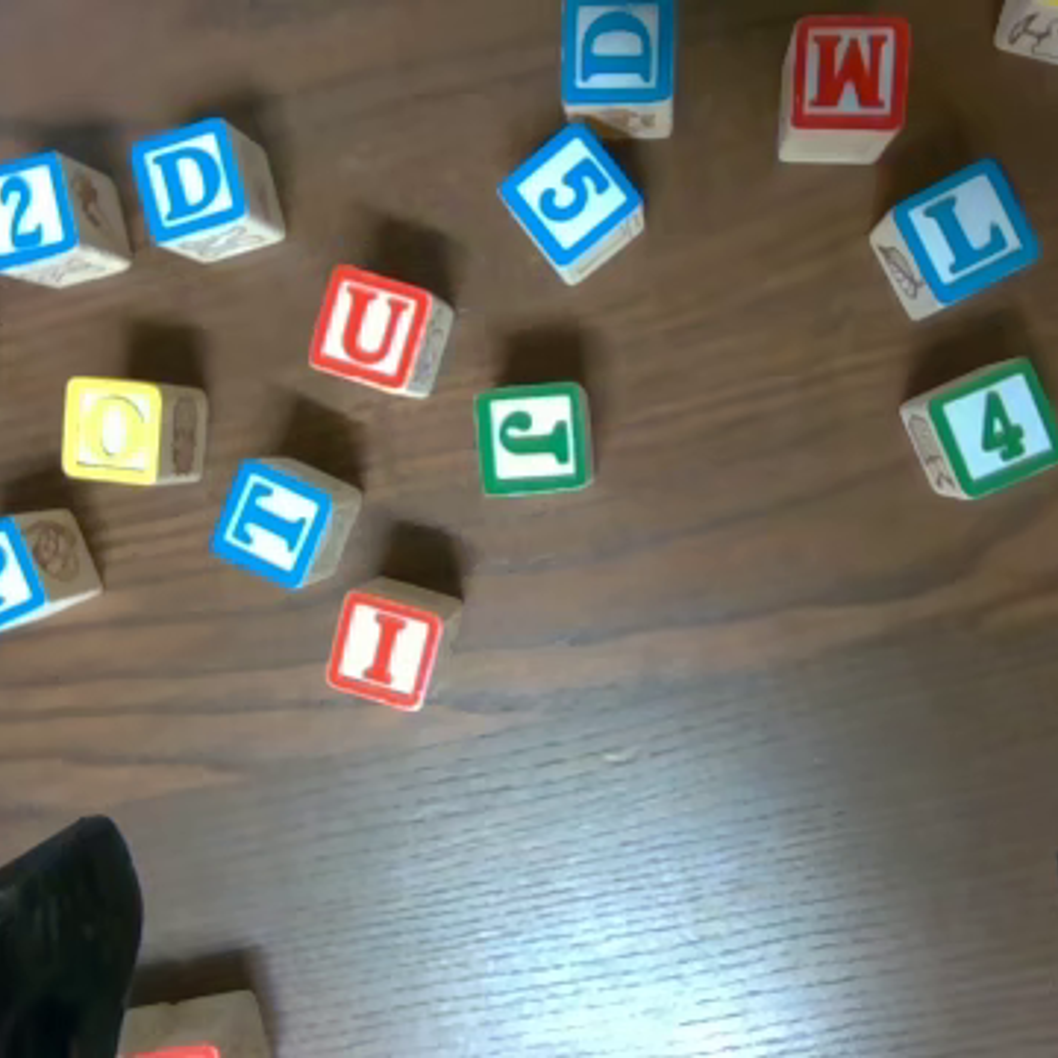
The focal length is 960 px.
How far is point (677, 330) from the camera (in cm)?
29.1
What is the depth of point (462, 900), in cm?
31.2
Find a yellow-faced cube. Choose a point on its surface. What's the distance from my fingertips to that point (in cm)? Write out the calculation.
Where the fingertips would meet: at (568, 874), depth: about 9.5 cm
Yellow-faced cube: at (130, 421), depth: about 27.9 cm
Forward = object depth - fingertip depth = 27.9 - 9.5 = 18.4 cm
Right of the fingertips: about -12.9 cm
Down from the fingertips: about -6.5 cm
Straight-line distance = sqrt(forward^2 + right^2 + down^2) = sqrt(18.4^2 + (-12.9)^2 + (-6.5)^2) = 23.4 cm
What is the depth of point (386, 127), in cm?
29.5
